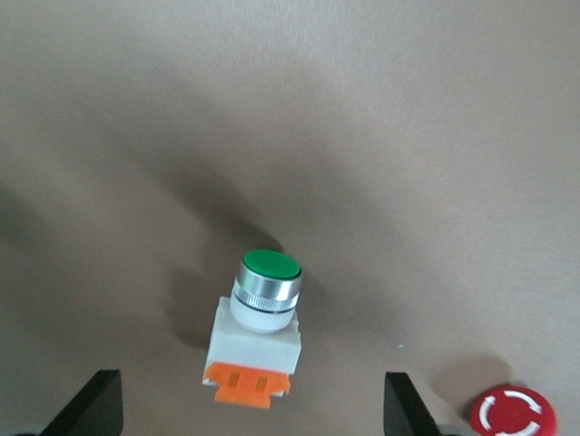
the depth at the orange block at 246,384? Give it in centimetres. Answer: About 18.8 centimetres.
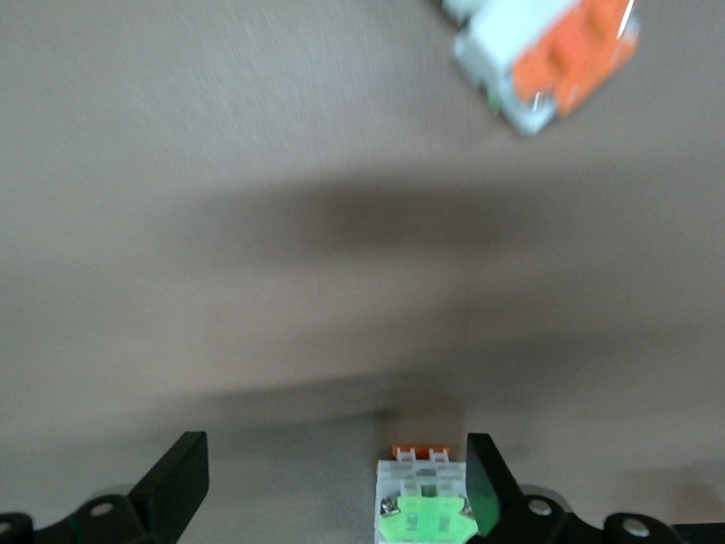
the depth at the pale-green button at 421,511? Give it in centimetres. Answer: About 16.3 centimetres.
